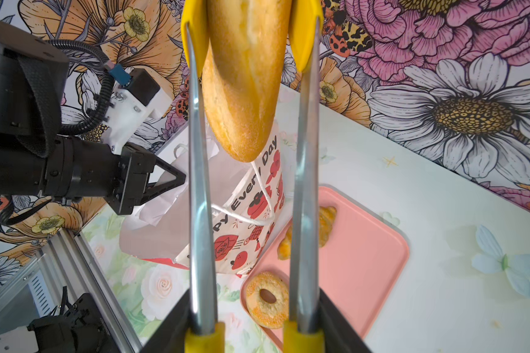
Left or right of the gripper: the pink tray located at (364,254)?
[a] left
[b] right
b
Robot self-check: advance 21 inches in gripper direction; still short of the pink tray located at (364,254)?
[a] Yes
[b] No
b
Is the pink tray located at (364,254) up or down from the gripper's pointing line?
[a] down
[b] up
a
